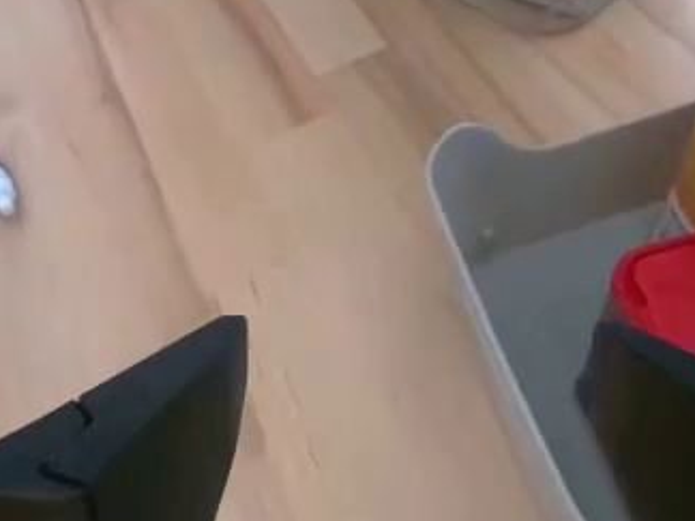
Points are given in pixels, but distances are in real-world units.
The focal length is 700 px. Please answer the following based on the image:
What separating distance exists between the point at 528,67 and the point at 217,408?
11.37 inches

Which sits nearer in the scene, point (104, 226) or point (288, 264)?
point (288, 264)

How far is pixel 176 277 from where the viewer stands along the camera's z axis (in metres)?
0.303

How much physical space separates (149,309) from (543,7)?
0.239 metres

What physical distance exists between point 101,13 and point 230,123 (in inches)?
5.13

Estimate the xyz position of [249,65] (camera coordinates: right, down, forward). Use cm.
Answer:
(-5.1, -10.3, 36.3)

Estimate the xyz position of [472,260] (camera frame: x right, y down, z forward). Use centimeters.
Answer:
(5.1, 0.0, 28.2)

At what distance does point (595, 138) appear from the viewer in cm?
23.7

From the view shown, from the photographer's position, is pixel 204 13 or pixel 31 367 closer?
pixel 31 367

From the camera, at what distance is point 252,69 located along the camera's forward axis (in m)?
0.362

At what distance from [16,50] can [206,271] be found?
207mm

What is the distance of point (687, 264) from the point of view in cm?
17.8

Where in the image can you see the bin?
(530, 369)

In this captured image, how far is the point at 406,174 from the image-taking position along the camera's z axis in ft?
1.022

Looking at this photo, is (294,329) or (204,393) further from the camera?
(294,329)

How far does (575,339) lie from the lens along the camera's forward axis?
0.258 meters

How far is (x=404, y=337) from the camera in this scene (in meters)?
0.272

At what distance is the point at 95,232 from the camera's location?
322mm
